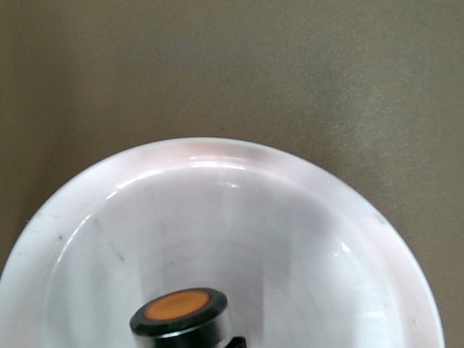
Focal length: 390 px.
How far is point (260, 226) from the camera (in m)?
0.159
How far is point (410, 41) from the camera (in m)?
0.147
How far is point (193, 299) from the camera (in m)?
0.143
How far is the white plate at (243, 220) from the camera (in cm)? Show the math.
Actual span: about 16.9 cm
Edge pixels: (6, 266), (433, 301)
Span in the image = sqrt((433 - 6)^2 + (301 - 266)^2) = 428 px
Distance from the camera = focal length * actual span / span in the image = 390 * 16.9 / 428 = 15.4 cm
